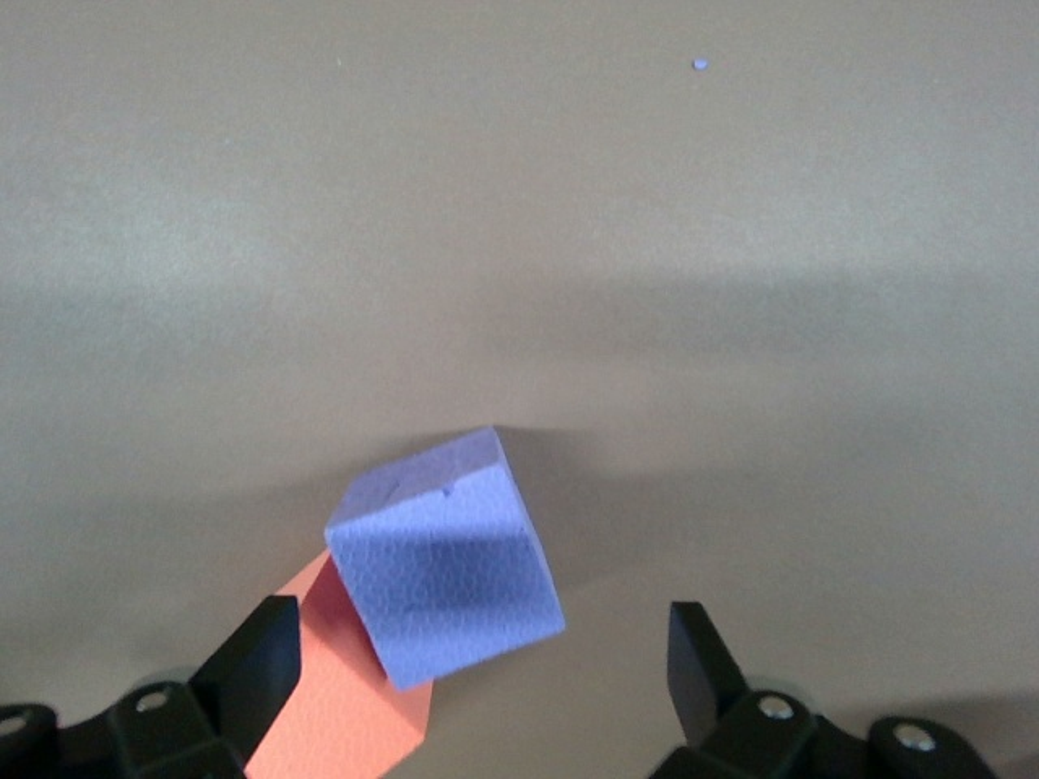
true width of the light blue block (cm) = 5.8
